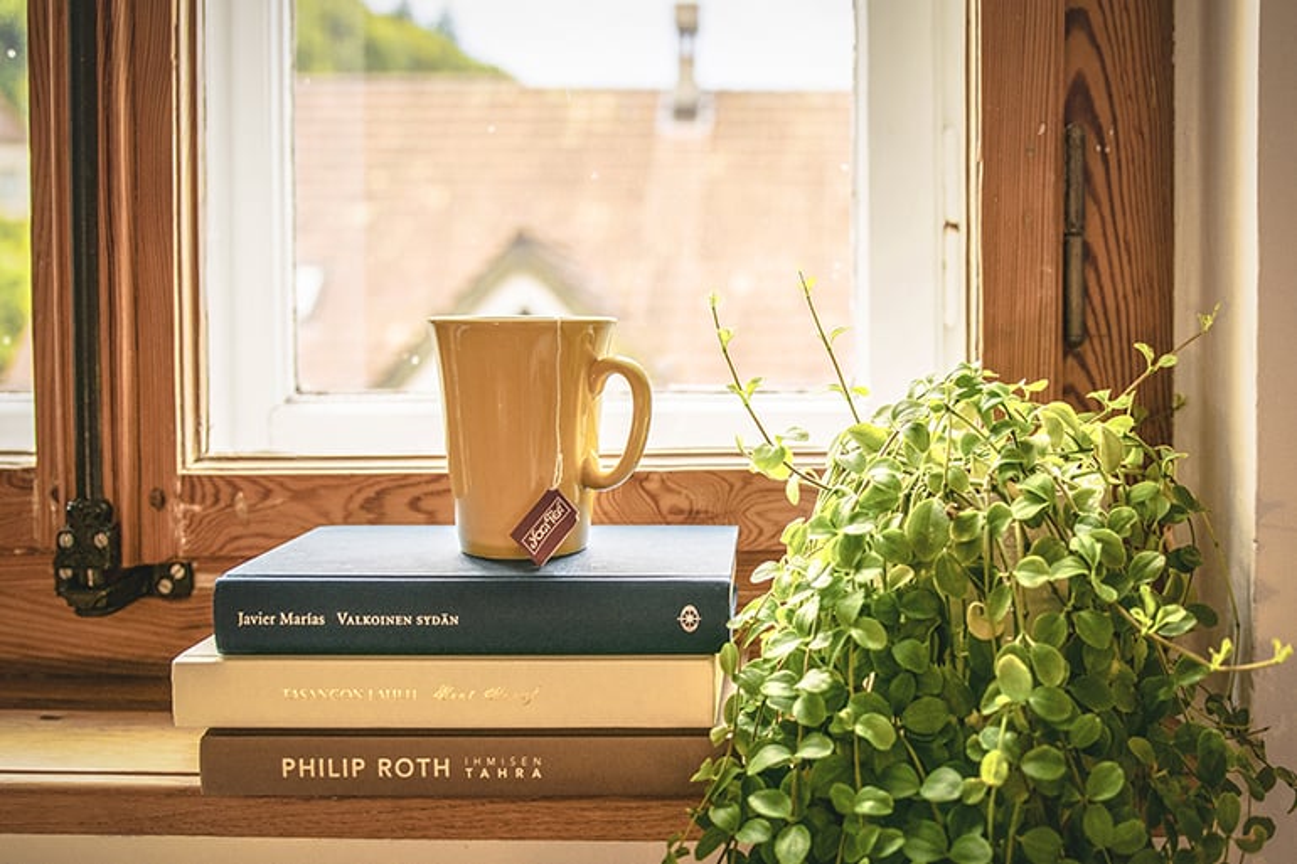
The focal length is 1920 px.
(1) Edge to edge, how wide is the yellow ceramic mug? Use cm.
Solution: 10.1 cm
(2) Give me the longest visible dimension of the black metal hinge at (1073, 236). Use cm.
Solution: 10.1 cm
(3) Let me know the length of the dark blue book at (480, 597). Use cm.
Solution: 20.9 cm
